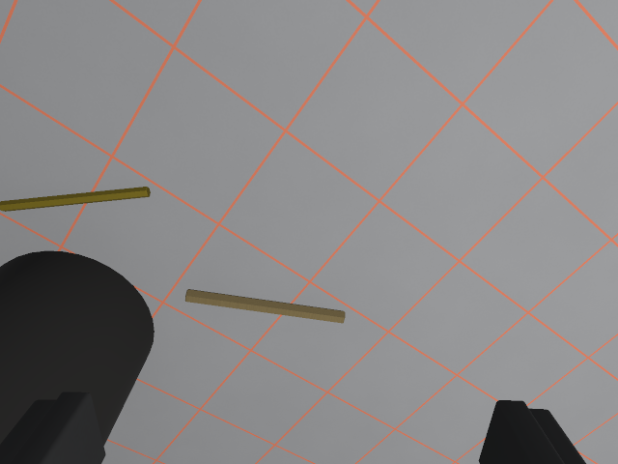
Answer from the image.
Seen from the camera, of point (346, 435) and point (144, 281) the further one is point (346, 435).
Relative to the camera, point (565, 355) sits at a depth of 7.6 in.
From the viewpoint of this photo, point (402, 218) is 6.3 in away.
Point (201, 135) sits 5.6 in from the camera.
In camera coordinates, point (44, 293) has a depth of 5.3 in.
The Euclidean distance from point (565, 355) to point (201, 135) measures 7.8 in.
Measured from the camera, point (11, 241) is 6.2 in away.
